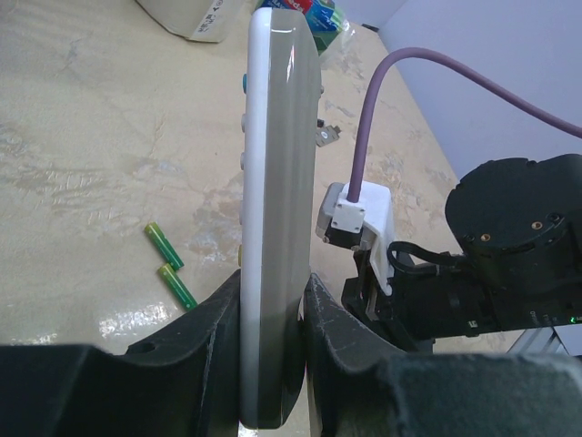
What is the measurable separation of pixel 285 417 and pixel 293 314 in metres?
0.032

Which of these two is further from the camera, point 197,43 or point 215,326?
point 197,43

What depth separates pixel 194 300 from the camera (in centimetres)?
27.8

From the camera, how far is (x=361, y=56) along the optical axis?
2.326ft

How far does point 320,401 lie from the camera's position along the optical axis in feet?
0.231

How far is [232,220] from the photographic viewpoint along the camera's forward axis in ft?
1.125

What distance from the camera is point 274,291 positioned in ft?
0.338

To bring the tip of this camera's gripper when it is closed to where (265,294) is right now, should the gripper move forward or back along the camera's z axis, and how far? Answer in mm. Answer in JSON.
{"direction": "back", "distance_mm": 46}

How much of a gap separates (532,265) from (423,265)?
9.4cm

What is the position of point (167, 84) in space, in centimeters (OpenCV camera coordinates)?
(-13.5, -14.3, 36.8)

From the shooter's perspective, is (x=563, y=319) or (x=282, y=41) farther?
(x=563, y=319)

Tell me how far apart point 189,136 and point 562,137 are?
2.140 feet

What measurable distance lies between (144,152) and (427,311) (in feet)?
0.884

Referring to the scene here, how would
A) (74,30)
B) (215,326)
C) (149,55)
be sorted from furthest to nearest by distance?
(149,55) > (74,30) > (215,326)

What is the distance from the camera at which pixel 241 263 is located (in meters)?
0.105

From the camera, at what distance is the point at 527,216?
16.5cm

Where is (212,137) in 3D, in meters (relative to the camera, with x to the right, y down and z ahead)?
(-0.089, -0.089, 0.374)

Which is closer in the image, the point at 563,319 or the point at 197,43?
the point at 563,319

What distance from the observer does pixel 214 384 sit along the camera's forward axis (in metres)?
0.076

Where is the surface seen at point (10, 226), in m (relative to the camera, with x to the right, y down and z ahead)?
(-0.190, 0.003, 0.232)

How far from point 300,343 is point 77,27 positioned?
0.373 meters

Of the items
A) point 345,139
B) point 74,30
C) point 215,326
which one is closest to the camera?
point 215,326

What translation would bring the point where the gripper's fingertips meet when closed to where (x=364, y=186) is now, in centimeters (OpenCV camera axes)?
(5.5, -4.9, 9.8)

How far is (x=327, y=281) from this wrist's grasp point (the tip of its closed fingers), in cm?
24.4

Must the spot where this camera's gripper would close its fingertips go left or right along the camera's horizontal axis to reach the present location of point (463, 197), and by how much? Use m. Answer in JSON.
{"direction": "right", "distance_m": 0.098}

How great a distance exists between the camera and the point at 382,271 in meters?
0.244

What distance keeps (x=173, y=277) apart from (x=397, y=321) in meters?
0.170
